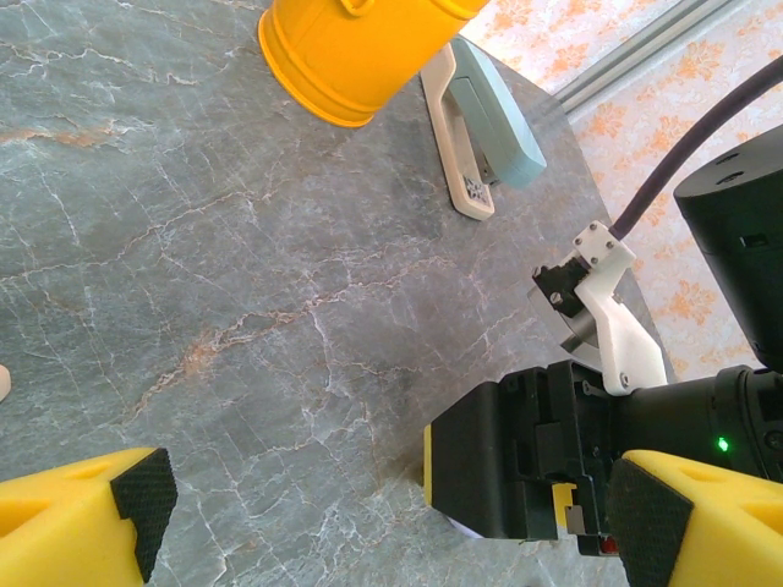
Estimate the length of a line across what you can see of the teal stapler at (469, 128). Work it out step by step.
True size: about 6.5 cm
Opposite edges: (437, 145), (516, 105)
Size in pixels = sqrt((516 - 437)^2 + (145 - 105)^2) = 89 px
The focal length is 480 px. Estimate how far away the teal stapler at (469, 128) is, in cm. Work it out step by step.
Distance = focal length * true size / size in pixels = 480 * 6.5 / 89 = 35.1 cm
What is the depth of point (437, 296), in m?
0.31
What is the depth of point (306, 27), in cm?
26.0
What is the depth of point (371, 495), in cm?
21.8
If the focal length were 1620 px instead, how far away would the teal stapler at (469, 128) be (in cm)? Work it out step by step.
Distance = focal length * true size / size in pixels = 1620 * 6.5 / 89 = 118.3 cm
